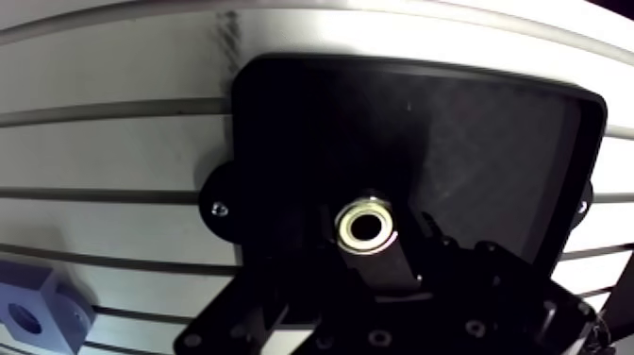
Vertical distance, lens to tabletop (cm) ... 16.2
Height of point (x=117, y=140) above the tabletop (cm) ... 0.0
